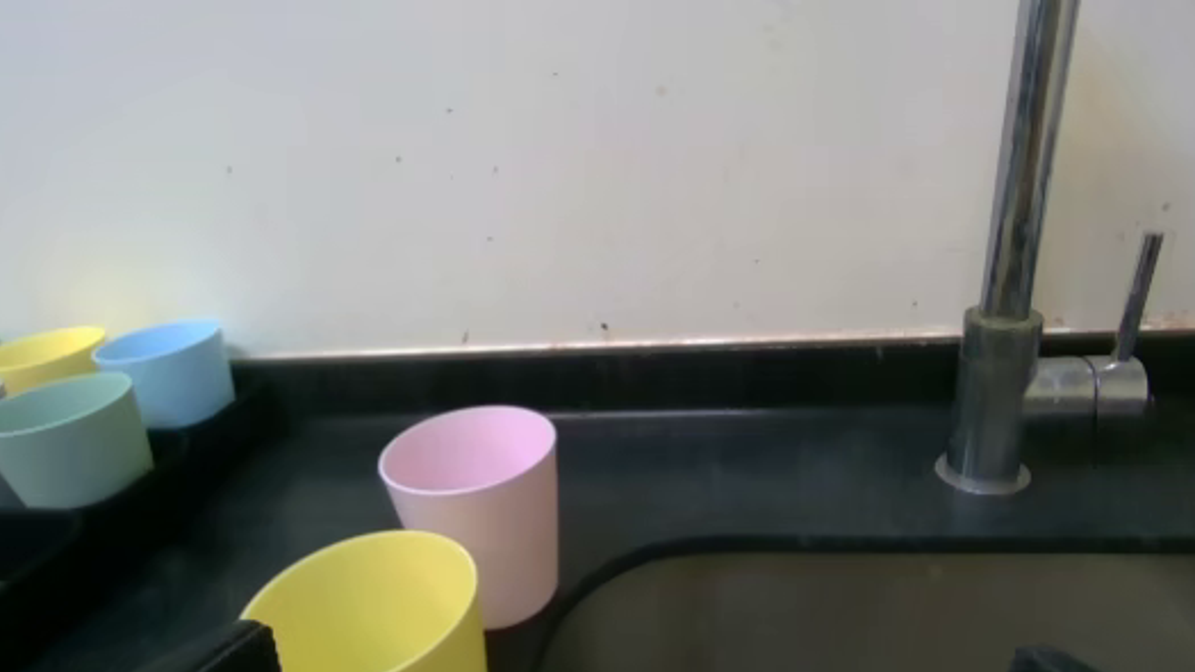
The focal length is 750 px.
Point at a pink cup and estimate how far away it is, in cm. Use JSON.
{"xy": [465, 465], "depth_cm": 34.8}
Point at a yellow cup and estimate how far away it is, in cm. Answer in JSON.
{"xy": [37, 361], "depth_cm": 49.6}
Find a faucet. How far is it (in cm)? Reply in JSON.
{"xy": [1018, 386], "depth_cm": 37.0}
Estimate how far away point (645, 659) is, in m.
0.315
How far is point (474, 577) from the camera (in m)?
0.237
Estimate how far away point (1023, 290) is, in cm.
35.6
